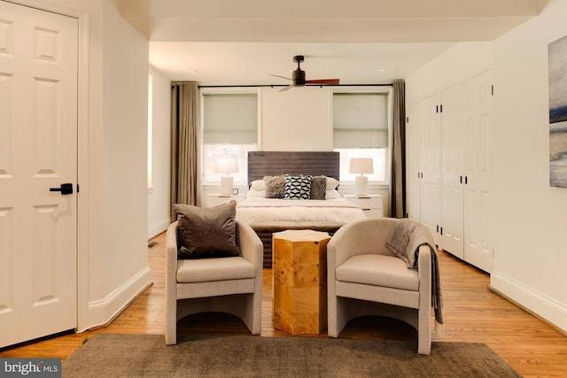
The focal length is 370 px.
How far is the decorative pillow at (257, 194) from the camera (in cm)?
587.3
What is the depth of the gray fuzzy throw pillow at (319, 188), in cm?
577.0
